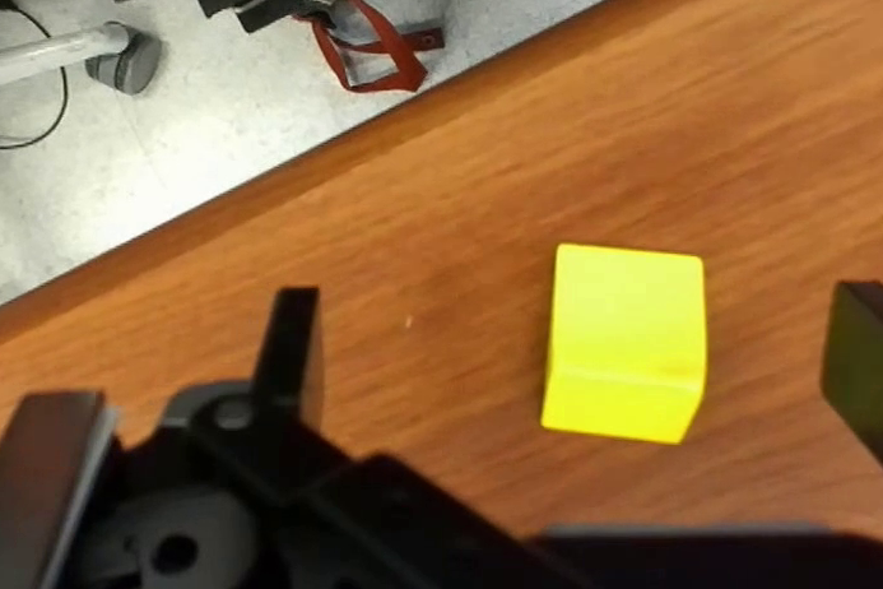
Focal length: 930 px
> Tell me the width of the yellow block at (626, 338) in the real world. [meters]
0.030 meters
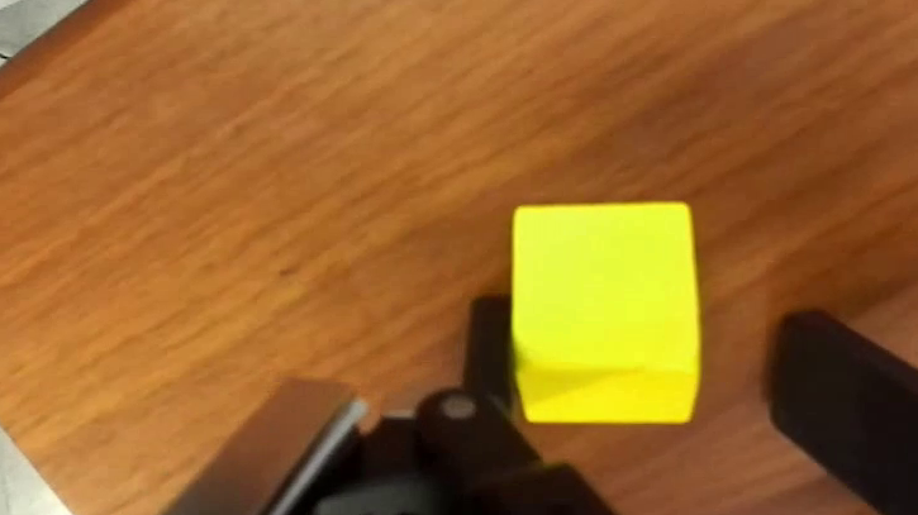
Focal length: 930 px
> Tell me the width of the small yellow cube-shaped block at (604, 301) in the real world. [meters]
0.029 meters
